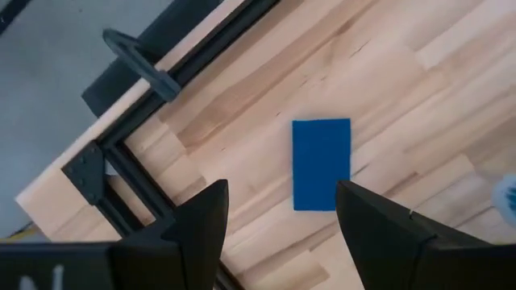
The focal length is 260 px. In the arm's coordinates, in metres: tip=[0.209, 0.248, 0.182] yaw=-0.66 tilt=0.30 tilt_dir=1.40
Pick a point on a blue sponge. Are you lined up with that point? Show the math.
Blue sponge: pixel (321, 136)
Where the gripper would land: (294, 151)
Error right in the image ≈ 0.029 m
Error up in the image ≈ 0.016 m
Image right, in the arm's axes = (cos(yaw), sin(yaw)) = (cos(-0.66), sin(-0.66)) = (0.790, -0.613)
Image up, in the arm's axes = (-sin(yaw), cos(yaw)) = (0.613, 0.790)
Move = error right * image right + error up * image up = 0.029 * (0.790, -0.613) + 0.016 * (0.613, 0.790) = (0.033, -0.005) m
Goal = tip + move = (0.209, 0.248) + (0.033, -0.005) = (0.242, 0.243) m
Length of the move = sqrt(0.033^2 + (-0.005)^2) = 0.033 m
Lined up (within 0.02 m)? 0.033 >= 0.02, so no
